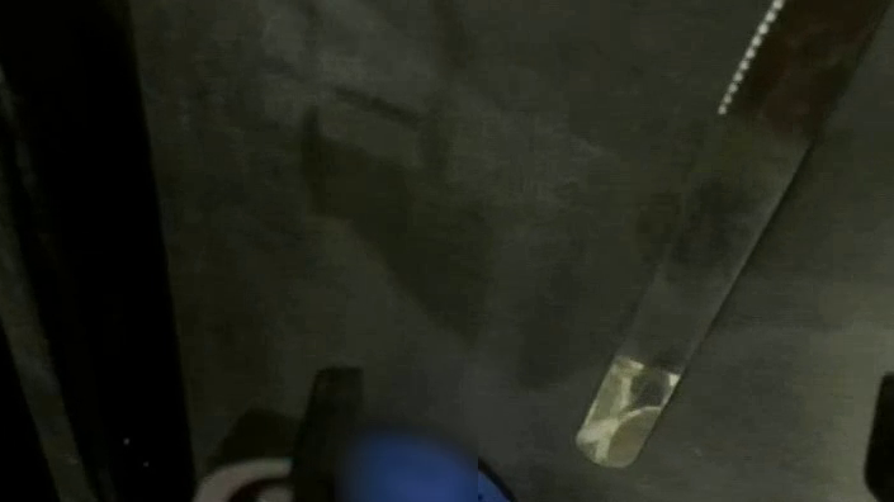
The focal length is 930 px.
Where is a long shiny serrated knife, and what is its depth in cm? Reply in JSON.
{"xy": [828, 8], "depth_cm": 15.8}
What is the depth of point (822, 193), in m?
0.181
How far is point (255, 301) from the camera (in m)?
0.264
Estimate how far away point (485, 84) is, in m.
0.191
